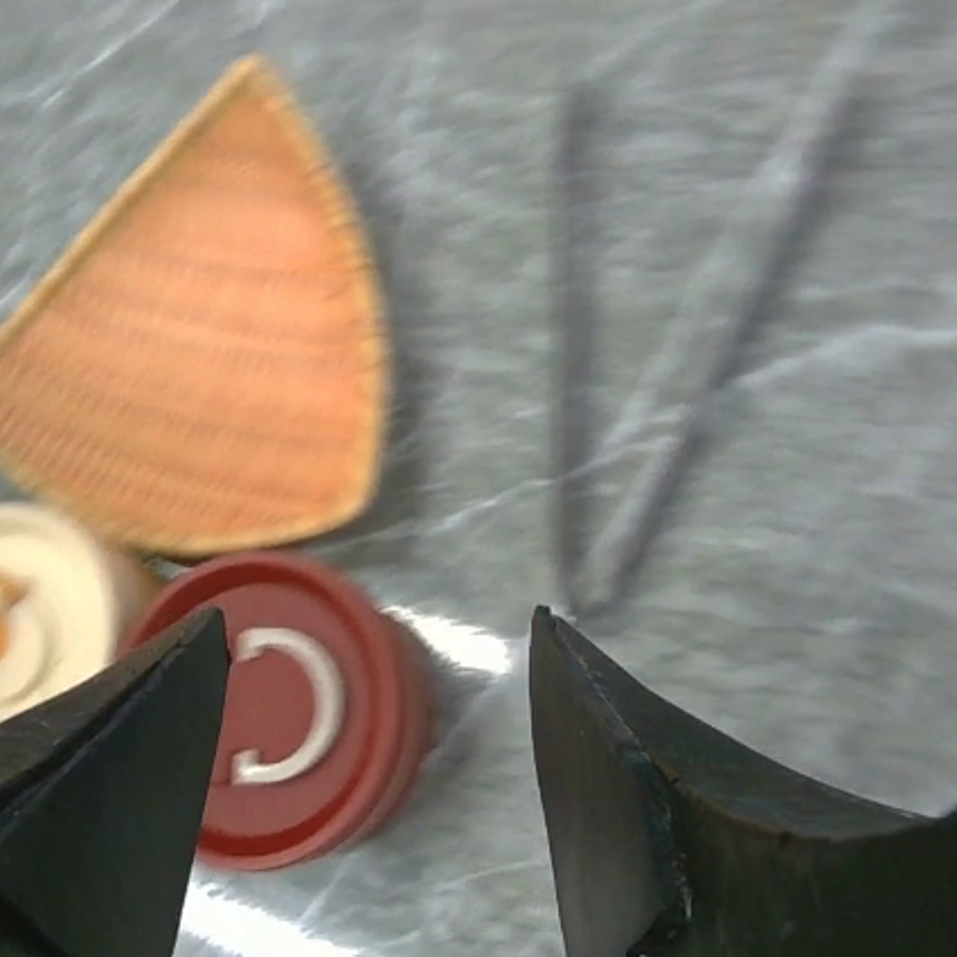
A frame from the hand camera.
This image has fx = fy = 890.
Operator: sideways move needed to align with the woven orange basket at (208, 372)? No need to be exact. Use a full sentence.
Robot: Seen from the wrist camera, the woven orange basket at (208, 372) is offset from the fingertips by 9 centimeters left.
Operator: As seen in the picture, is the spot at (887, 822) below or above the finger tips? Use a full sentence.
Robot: The spot at (887, 822) appears below the finger tips in the picture.
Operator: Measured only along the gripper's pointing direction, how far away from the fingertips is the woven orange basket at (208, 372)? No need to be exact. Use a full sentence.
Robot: Only counting the approach direction, the woven orange basket at (208, 372) is forward of the fingertip plane by 25 centimeters.
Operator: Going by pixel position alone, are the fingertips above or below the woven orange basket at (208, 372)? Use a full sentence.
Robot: The fingertips appear below the woven orange basket at (208, 372) in the photo.
